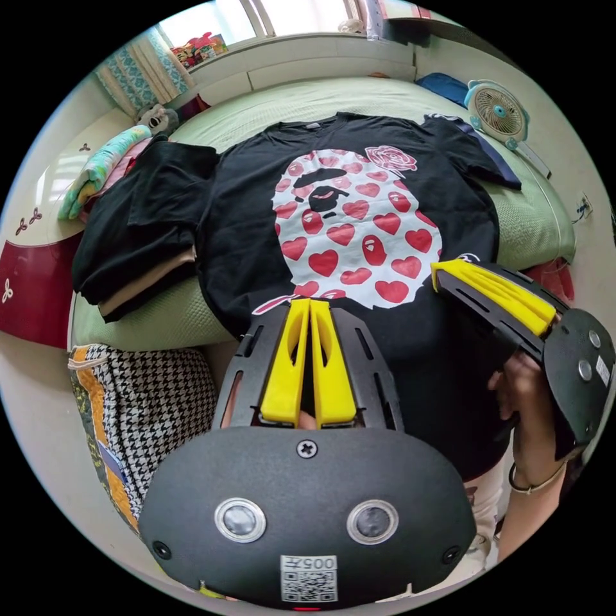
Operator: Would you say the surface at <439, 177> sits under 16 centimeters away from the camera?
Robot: no
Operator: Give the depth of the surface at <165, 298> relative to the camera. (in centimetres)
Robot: 23.4 centimeters
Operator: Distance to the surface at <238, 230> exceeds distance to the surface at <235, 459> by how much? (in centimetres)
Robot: 19.4 centimeters
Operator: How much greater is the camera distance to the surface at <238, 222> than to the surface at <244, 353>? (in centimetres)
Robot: 15.5 centimeters
